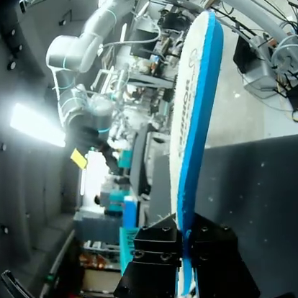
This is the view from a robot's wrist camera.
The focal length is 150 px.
**Question:** camera to the surface at (x=195, y=142) distance pls
**Answer:** Looks like 0.07 metres.

**Question:** camera to the surface at (x=199, y=86) distance pls
**Answer:** Looks like 0.06 metres.

**Question:** camera to the surface at (x=79, y=188) distance pls
**Answer:** Looks like 4.52 metres.

